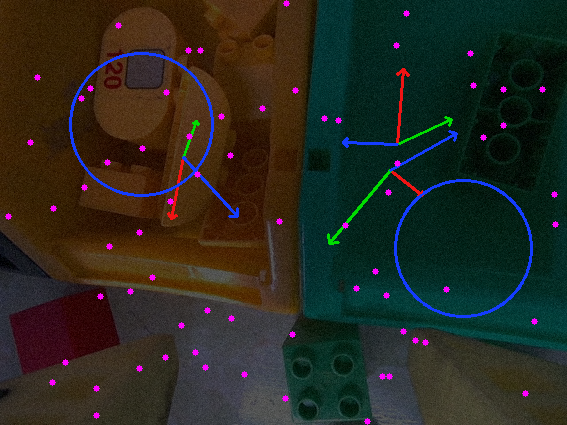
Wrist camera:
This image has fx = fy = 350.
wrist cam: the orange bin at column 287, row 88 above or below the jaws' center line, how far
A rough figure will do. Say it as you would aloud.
up: six centimetres

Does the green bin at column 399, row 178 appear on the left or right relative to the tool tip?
right

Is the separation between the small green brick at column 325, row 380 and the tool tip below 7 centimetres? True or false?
true

